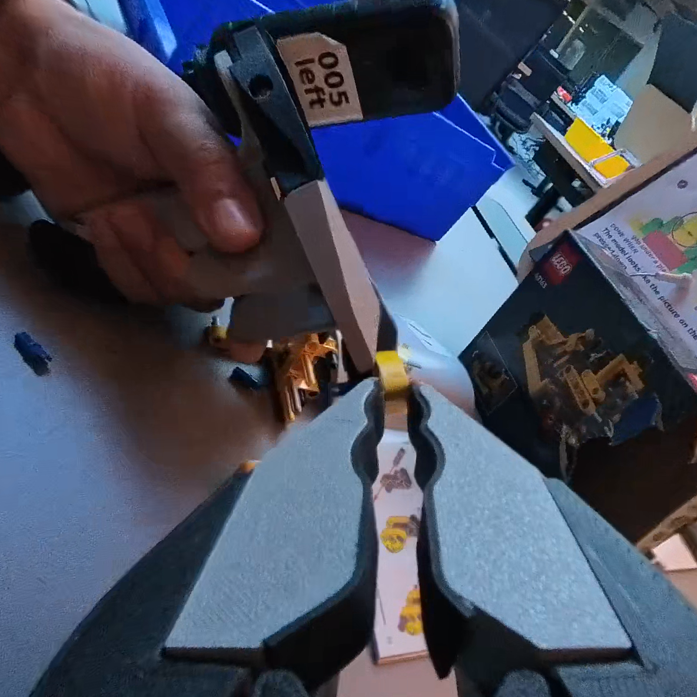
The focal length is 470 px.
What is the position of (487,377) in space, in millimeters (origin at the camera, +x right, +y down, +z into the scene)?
(102, 22, 332)

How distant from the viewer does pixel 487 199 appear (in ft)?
2.49

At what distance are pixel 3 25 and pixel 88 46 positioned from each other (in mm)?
30

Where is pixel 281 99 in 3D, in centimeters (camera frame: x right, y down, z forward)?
(-2.0, -8.0, 17.8)

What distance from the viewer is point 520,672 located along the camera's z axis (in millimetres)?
52

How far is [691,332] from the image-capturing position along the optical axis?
309mm

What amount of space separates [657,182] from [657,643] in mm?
408

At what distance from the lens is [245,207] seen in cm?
18.3

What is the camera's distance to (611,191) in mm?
388

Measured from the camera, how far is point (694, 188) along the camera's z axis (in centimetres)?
35.3

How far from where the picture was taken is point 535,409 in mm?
289

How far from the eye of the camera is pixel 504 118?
14.497 feet

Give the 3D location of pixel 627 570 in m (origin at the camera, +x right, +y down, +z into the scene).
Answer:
(0.045, 0.035, 0.066)

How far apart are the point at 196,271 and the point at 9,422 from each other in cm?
8.3

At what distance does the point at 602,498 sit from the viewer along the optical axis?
238mm

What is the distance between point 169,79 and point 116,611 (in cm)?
19.4
